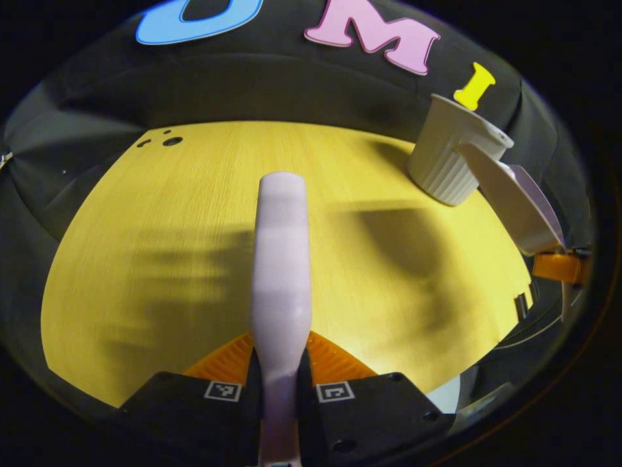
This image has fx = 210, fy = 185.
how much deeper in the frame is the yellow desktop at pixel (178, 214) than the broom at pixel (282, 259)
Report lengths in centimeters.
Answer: approx. 14.5 cm
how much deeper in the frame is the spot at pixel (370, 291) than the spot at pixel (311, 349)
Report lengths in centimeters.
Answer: approx. 13.3 cm
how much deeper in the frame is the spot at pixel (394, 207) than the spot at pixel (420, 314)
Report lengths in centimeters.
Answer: approx. 12.8 cm
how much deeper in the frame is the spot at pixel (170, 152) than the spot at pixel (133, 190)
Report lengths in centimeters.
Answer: approx. 9.2 cm
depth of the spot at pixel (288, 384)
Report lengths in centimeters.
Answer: approx. 8.4 cm
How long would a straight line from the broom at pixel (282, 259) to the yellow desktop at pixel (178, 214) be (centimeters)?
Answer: approx. 23.3 cm
